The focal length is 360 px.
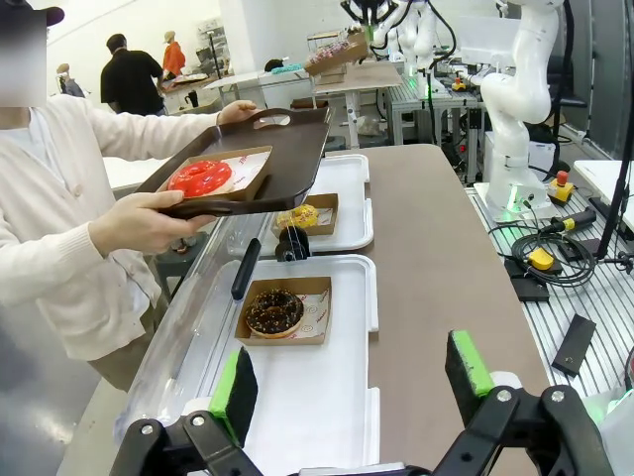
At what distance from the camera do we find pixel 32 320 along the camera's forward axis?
77.78 inches

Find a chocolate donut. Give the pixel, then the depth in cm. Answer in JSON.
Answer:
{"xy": [273, 310], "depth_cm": 56.0}

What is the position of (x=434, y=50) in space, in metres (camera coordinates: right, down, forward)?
(0.927, -1.521, 2.439)

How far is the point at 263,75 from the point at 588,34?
366.0 cm

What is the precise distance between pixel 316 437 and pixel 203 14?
15.153 feet

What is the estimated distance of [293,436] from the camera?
0.405 metres

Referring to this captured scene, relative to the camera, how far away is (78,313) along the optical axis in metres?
0.566

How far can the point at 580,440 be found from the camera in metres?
0.071

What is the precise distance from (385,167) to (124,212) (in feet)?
2.470

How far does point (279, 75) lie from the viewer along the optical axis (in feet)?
10.728

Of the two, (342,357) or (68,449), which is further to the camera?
(68,449)

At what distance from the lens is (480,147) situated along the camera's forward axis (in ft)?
8.403

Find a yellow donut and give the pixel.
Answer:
(297, 217)

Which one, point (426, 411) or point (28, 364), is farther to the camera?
point (28, 364)

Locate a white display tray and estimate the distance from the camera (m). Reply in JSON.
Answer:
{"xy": [307, 397], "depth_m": 0.452}

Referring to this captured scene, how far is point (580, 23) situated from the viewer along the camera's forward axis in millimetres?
2702

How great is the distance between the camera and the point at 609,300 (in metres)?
0.636

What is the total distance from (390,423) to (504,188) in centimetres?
80.7

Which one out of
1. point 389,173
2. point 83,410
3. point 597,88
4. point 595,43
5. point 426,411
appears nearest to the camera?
point 426,411

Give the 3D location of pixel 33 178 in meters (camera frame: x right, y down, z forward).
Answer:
(-0.457, -0.104, 0.444)
